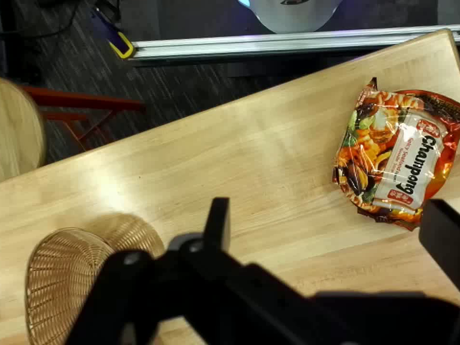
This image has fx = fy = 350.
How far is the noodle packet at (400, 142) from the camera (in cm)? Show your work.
Actual span ≈ 16.1 cm
Edge pixels: (372, 217), (420, 90)
Span in the image = √((420 − 372)² + (217 − 90)²) = 136 px
Distance from the camera = focal length × actual span ÷ span in the image = 350 × 16.1 ÷ 136 = 41.4 cm
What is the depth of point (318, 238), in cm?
47.7
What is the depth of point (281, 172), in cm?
47.6
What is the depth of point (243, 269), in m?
0.10
